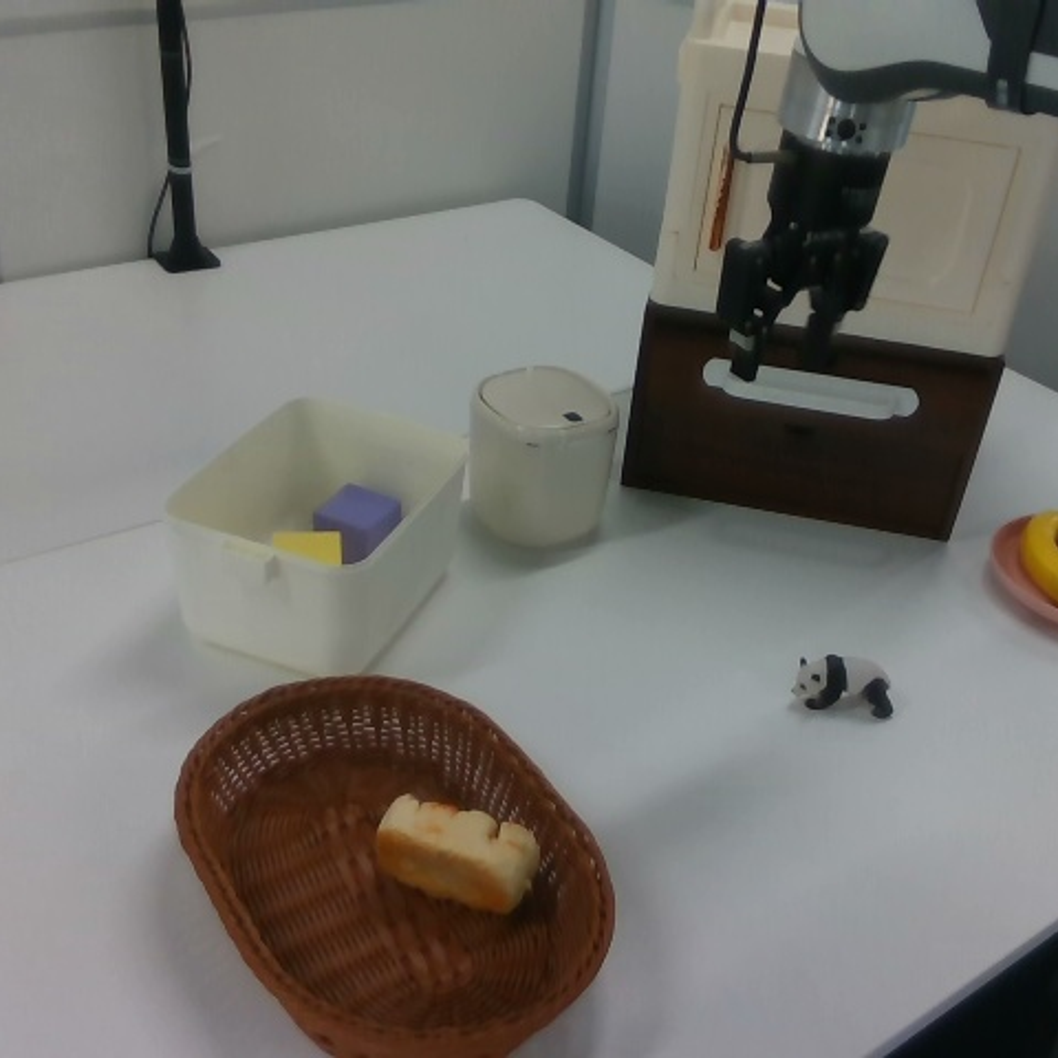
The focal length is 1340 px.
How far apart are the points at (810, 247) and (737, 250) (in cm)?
5.7
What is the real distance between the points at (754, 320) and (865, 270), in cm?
10.2
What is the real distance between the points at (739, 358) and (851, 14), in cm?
29.1
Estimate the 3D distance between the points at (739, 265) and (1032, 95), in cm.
27.3
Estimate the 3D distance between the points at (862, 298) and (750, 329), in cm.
10.5
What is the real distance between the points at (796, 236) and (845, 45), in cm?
20.2
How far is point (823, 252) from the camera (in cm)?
94.2
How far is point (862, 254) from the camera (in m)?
0.98
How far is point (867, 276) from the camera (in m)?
0.98
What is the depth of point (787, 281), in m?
0.93
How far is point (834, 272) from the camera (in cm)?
95.0
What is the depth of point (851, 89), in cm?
74.6
